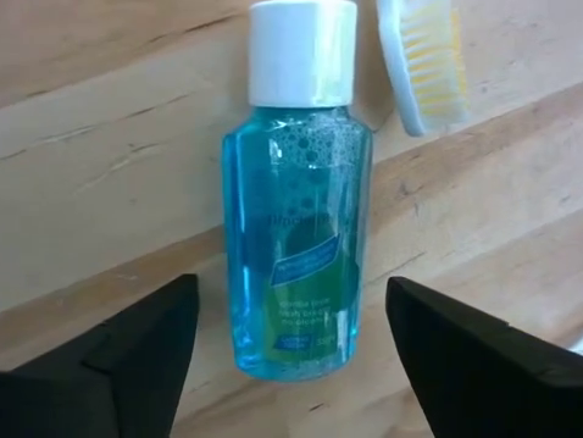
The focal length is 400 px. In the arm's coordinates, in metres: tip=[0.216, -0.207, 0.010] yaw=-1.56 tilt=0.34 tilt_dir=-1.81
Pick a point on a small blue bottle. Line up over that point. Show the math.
Small blue bottle: at (298, 151)
Spot straight below the gripper: (293, 290)
Offset right in the picture ≈ -0.005 m
Offset up in the picture ≈ 0.042 m
Picture right, in the arm's axes = (cos(yaw), sin(yaw)) = (cos(-1.56), sin(-1.56)) = (0.011, -1.000)
Picture up, in the arm's axes = (-sin(yaw), cos(yaw)) = (1.000, 0.011)
Move = offset right × picture right + offset up × picture up = -0.005 × (0.011, -1.000) + 0.042 × (1.000, 0.011) = (0.042, 0.005) m
Target = tip + move = (0.216, -0.207) + (0.042, 0.005) = (0.258, -0.202) m
Distance to move = √(0.042² + 0.005²) = 0.042 m
Lined up before moving (within 0.02 m)? 0.042 ≥ 0.02, so no
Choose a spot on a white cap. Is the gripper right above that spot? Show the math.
White cap: at (304, 28)
Spot straight below the gripper: (293, 290)
Offset right in the picture ≈ -0.002 m
Offset up in the picture ≈ 0.065 m
Picture right, in the arm's axes = (cos(yaw), sin(yaw)) = (cos(-1.56), sin(-1.56)) = (0.011, -1.000)
Picture up, in the arm's axes = (-sin(yaw), cos(yaw)) = (1.000, 0.011)
Move = offset right × picture right + offset up × picture up = -0.002 × (0.011, -1.000) + 0.065 × (1.000, 0.011) = (0.065, 0.003) m
Target = tip + move = (0.216, -0.207) + (0.065, 0.003) = (0.281, -0.204) m
Distance to move = √(0.065² + 0.003²) = 0.065 m
Lined up (within 0.02 m)? 0.065 ≥ 0.02, so no
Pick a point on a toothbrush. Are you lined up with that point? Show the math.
Toothbrush: at (417, 21)
Spot straight below the gripper: (293, 290)
Offset right in the picture ≈ 0.029 m
Offset up in the picture ≈ 0.068 m
Picture right, in the arm's axes = (cos(yaw), sin(yaw)) = (cos(-1.56), sin(-1.56)) = (0.011, -1.000)
Picture up, in the arm's axes = (-sin(yaw), cos(yaw)) = (1.000, 0.011)
Move = offset right × picture right + offset up × picture up = 0.029 × (0.011, -1.000) + 0.068 × (1.000, 0.011) = (0.068, -0.028) m
Target = tip + move = (0.216, -0.207) + (0.068, -0.028) = (0.284, -0.235) m
Distance to move = √(0.068² + (-0.028)²) = 0.074 m
Lined up (within 0.02 m)? 0.074 ≥ 0.02, so no
